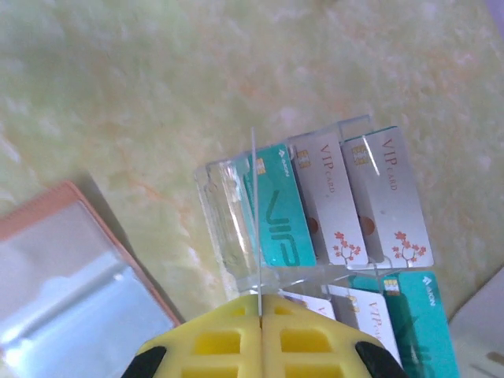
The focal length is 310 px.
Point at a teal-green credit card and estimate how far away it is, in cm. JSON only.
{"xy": [284, 234], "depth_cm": 20.7}
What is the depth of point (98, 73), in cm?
23.9
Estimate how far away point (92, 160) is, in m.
0.234
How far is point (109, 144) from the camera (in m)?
0.238
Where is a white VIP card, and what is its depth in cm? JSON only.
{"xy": [319, 165], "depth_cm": 19.2}
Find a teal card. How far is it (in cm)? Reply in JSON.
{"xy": [412, 291], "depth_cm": 19.1}
